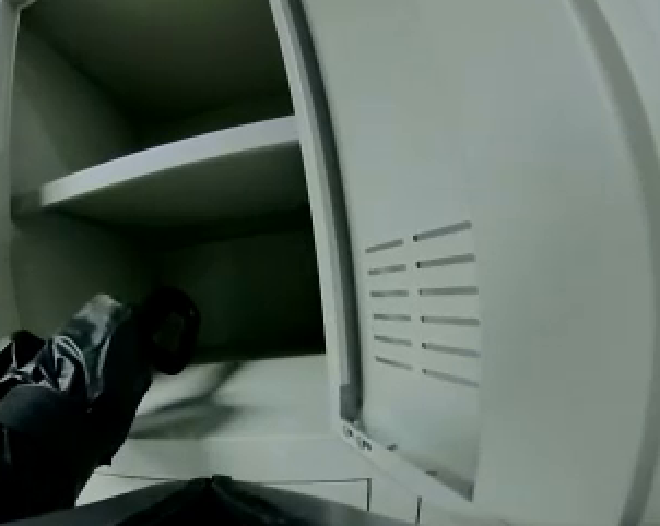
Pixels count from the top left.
How far is the umbrella located at 53,387 from me, looking through this camera?
A. 18 centimeters
B. 10 centimeters
C. 31 centimeters
B. 10 centimeters
The umbrella located at 53,387 from the surface at 460,439, distance?
A. 8 centimeters
B. 17 centimeters
B. 17 centimeters
How far does the surface at 352,374 lie from the point of view of this shot?
A. 36 centimeters
B. 9 centimeters
C. 4 centimeters
D. 18 centimeters
D. 18 centimeters
Of the two, the surface at 199,5 and the surface at 431,169, which one is farther back?
A. the surface at 199,5
B. the surface at 431,169
A. the surface at 199,5
